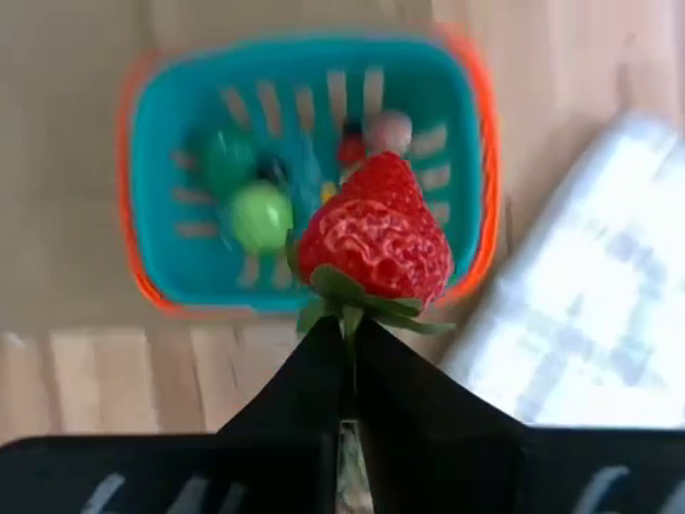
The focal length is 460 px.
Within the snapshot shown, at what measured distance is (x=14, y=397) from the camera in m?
0.401

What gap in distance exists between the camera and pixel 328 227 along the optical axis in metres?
0.105

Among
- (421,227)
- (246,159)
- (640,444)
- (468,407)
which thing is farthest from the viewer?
(246,159)

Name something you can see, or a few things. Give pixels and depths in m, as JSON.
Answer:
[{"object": "basket", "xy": [304, 170], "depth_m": 0.381}, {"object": "red toy strawberry", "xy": [376, 234], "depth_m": 0.103}]

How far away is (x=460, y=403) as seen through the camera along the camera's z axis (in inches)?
2.66

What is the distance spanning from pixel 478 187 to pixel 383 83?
106 mm

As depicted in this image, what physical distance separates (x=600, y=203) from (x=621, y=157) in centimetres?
3.6

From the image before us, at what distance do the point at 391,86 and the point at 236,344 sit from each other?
0.796 ft

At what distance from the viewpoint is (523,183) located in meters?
0.382

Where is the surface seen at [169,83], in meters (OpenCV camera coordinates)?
(-0.112, -0.112, 0.291)

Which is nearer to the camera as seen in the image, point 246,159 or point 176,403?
point 246,159

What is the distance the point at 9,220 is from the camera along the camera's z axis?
1.288 ft

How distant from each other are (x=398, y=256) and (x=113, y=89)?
381mm

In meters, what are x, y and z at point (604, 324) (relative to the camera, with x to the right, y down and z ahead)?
(0.195, 0.051, 0.363)

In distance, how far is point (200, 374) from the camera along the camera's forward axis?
39.9 cm

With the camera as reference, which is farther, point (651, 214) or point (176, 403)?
point (176, 403)

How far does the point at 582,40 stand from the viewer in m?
0.375

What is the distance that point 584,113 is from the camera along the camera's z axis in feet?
1.241
